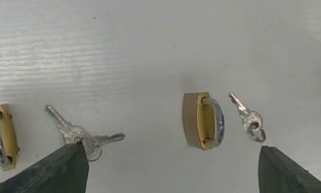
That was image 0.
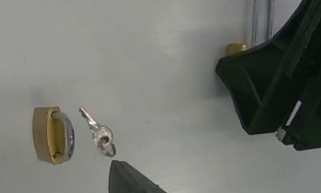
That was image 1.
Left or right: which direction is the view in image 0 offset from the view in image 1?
Left.
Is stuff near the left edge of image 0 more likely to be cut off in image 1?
Yes.
